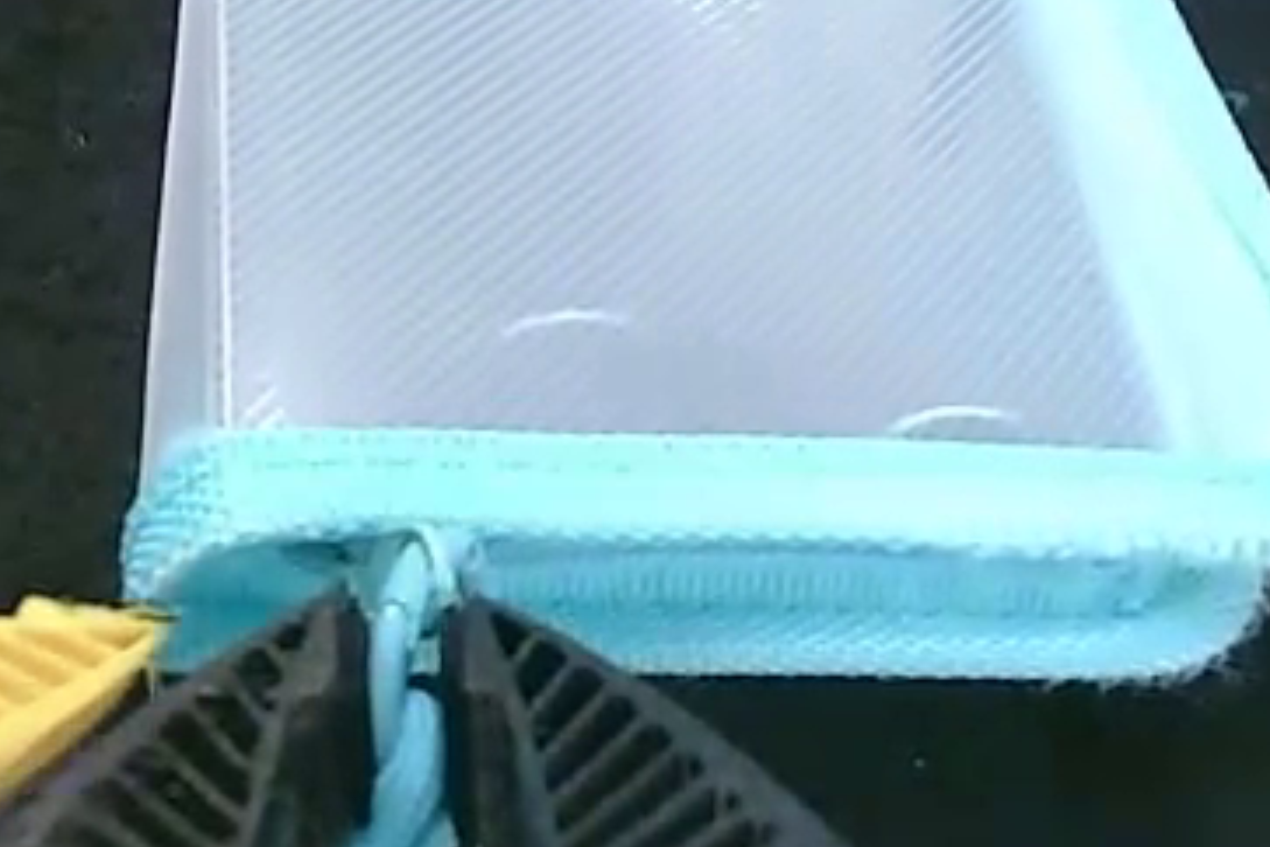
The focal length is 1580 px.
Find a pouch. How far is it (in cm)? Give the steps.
Location: (652, 145)
Opposite edges: (169, 135), (1250, 154)
Apparent size = √((1250 − 169)² + (154 − 135)²) = 1081 px
Actual size ≈ 14.9 cm
Depth = focal length × actual size / apparent size = 1580 × 14.9 / 1081 = 21.8 cm
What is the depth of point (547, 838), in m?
0.103
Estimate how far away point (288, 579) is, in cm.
15.1
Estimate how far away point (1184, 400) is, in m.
0.204
